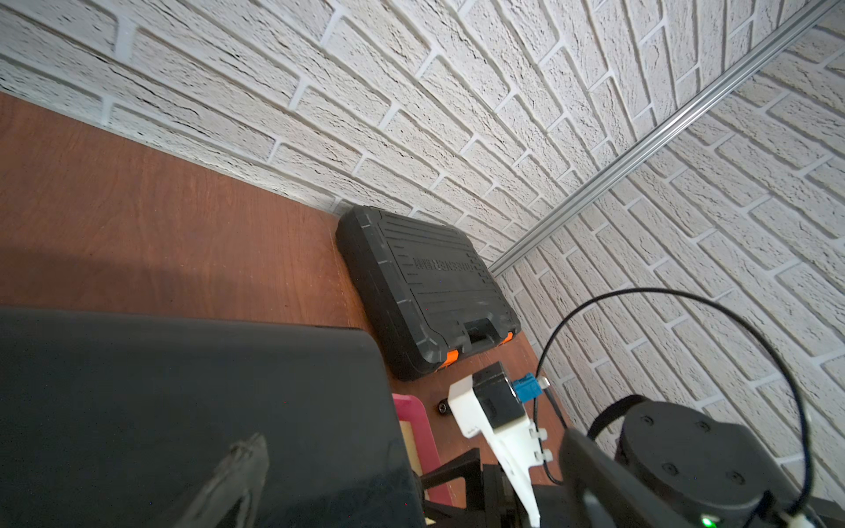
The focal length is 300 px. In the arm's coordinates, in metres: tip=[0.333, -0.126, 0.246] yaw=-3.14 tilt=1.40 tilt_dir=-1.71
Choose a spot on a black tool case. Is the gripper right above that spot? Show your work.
Black tool case: at (441, 314)
Where the gripper would land: (322, 492)
Error right in the picture ≈ 0.183 m
Error up in the picture ≈ 0.273 m
Picture right, in the arm's axes = (cos(yaw), sin(yaw)) = (cos(-3.14), sin(-3.14)) = (-1.000, -0.002)
Picture up, in the arm's axes = (-sin(yaw), cos(yaw)) = (0.002, -1.000)
Move = error right · picture right + error up · picture up = 0.183 · (-1.000, -0.002) + 0.273 · (0.002, -1.000) = (-0.182, -0.273) m
Goal = tip + move = (0.333, -0.126) + (-0.182, -0.273) = (0.151, -0.399) m
Distance to move = √((-0.182)² + (-0.273)²) = 0.328 m
Lined up (within 0.02 m)? 0.328 ≥ 0.02, so no
